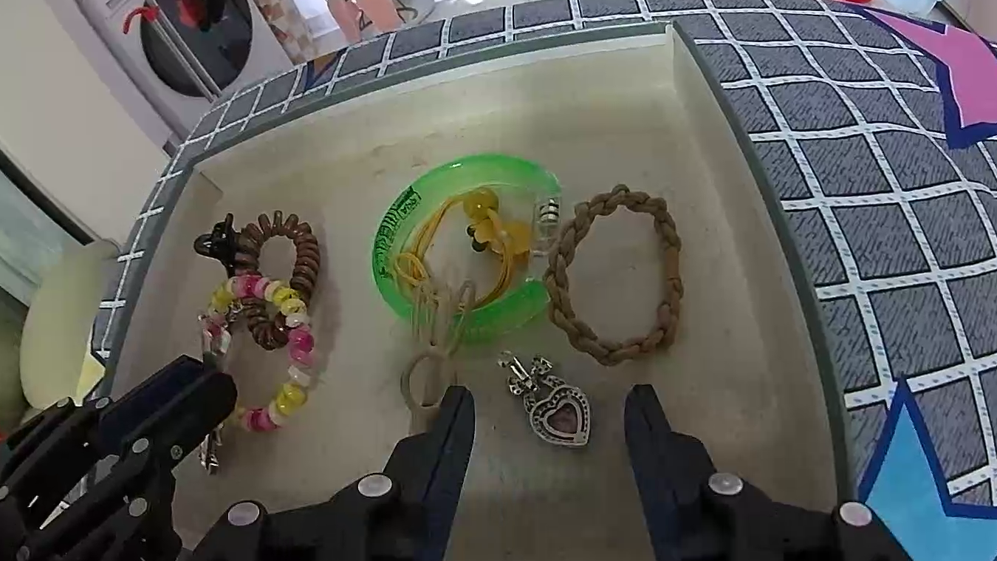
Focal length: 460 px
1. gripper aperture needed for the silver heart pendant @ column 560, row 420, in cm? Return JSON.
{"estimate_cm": 1.7}
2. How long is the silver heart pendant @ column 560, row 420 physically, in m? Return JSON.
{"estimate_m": 0.031}
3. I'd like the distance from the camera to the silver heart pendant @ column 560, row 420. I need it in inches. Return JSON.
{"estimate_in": 5.2}
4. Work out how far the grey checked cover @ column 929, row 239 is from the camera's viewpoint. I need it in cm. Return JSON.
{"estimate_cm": 13.7}
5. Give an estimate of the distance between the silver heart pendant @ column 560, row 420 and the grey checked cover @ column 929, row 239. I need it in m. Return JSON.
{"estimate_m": 0.165}
